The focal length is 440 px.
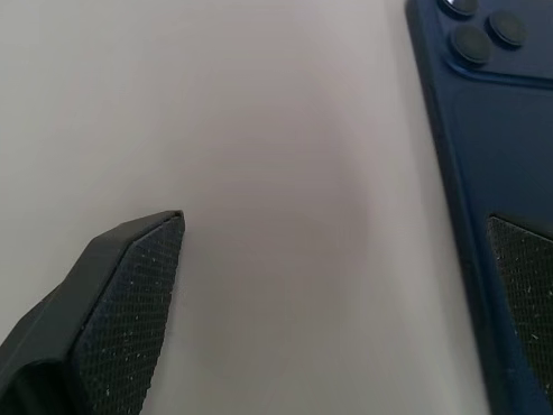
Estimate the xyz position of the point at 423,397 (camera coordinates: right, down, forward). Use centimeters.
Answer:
(3.6, 4.6, 10.8)

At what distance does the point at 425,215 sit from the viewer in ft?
0.421

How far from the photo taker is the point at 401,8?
0.161 m

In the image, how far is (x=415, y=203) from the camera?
129 millimetres

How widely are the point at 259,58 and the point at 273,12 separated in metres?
0.020

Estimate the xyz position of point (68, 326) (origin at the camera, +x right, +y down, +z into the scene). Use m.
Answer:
(-0.027, 0.016, 0.060)

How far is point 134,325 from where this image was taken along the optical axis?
0.073 m

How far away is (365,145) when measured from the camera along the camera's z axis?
0.437ft

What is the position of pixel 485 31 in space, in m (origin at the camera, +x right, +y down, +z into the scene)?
(0.073, -0.062, 0.149)

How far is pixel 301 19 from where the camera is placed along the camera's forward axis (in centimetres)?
14.5

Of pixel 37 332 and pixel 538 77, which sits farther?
pixel 538 77

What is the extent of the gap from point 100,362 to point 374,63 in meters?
0.125

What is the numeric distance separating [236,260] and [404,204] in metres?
0.053

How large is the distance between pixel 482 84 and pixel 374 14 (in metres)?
0.047

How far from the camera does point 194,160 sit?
4.58 inches

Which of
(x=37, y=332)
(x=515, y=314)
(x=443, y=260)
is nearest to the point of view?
(x=37, y=332)

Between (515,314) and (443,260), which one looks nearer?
(515,314)

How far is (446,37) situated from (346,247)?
0.082 m

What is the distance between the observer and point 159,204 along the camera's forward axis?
4.31 inches

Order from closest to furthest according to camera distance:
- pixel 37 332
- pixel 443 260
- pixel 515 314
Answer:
pixel 37 332
pixel 515 314
pixel 443 260

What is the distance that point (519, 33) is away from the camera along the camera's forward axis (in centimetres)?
15.1

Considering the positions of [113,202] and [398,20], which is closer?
[113,202]
